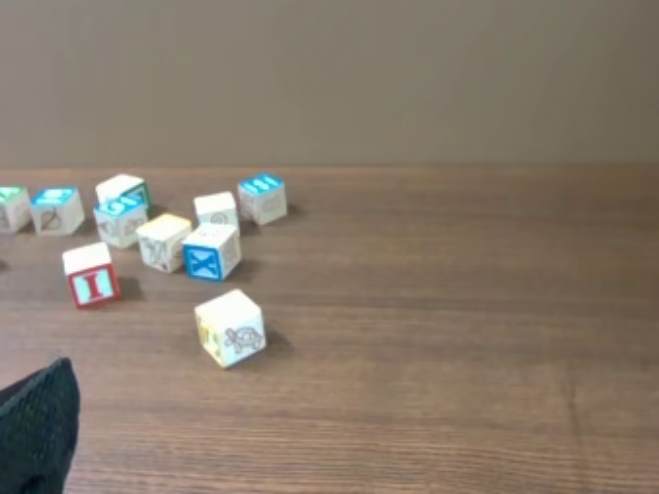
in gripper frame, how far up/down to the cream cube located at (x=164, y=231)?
down: 16.8 centimetres
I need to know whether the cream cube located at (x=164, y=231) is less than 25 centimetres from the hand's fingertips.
no
